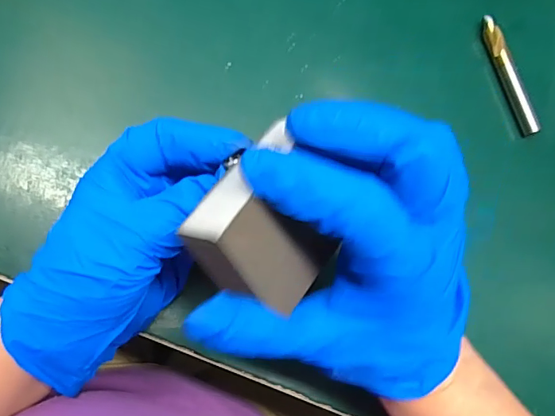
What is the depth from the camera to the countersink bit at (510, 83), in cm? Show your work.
Opposite edges: (483, 16), (532, 136)
Real size across the view ≈ 8.5 cm
Size in pixels = √((532 - 483)² + (136 - 16)²) = 130 px
Focal length ≈ 460 px
Distance from the camera = focal length · real size / size in pixels = 460 · 8.5 / 130 = 30.1 cm
